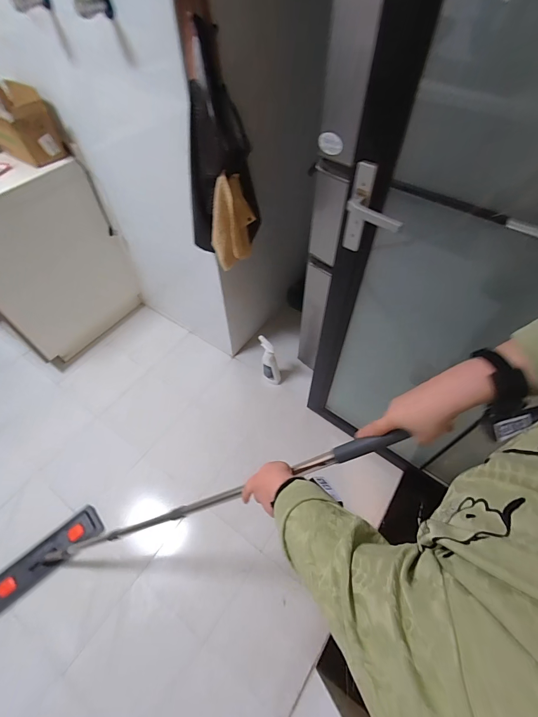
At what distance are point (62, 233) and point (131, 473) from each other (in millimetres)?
1022

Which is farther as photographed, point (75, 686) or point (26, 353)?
point (26, 353)

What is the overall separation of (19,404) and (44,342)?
0.332m

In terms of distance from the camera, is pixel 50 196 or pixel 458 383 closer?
pixel 458 383

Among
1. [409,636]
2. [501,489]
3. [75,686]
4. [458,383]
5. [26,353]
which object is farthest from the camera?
[26,353]

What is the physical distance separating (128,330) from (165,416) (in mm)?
606

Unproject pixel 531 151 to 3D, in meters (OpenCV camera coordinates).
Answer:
(1.295, -1.022, 1.604)

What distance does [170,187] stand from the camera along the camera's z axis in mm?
1435

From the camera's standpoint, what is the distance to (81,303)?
1.590 metres

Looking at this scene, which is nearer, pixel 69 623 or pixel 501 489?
pixel 501 489

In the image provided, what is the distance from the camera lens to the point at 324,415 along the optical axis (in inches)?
56.17

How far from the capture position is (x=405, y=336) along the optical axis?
1.273 meters

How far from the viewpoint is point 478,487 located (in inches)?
10.74

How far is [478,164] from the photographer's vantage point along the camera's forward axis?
65.92 inches

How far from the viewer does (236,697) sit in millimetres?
1004

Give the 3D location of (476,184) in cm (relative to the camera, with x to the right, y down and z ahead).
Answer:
(111.3, -93.2, 174.3)

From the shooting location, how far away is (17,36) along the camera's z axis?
1288 mm

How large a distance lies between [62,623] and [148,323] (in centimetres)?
129.6

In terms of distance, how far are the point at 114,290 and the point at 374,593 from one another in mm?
1758

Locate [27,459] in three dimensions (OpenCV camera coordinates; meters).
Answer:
(-1.046, 0.439, 1.411)

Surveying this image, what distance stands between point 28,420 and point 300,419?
1.259 metres

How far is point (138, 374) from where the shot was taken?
1557 mm

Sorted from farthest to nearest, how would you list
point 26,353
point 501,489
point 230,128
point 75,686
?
point 26,353
point 75,686
point 230,128
point 501,489
